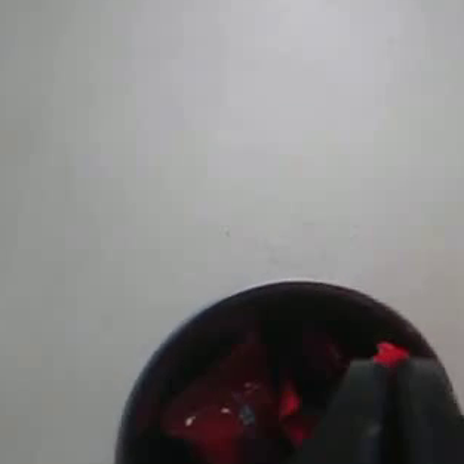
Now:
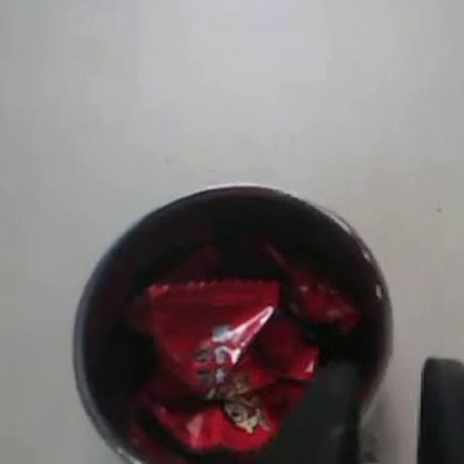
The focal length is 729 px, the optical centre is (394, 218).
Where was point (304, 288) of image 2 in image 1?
hidden
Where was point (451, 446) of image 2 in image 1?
on the gripper
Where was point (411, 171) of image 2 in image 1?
out of view
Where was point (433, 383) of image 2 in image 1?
on the gripper
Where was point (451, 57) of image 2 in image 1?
out of view
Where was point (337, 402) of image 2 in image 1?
on the gripper
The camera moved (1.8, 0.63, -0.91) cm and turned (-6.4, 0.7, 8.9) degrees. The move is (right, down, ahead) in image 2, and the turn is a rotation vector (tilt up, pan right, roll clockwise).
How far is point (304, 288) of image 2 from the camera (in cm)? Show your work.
Match in image 1: hidden, so can't triangulate
Estimated depth ≈ 18.6 cm
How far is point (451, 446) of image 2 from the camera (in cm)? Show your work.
Match in image 1: it moves with the camera, so can't triangulate
Estimated depth ≈ 8.8 cm
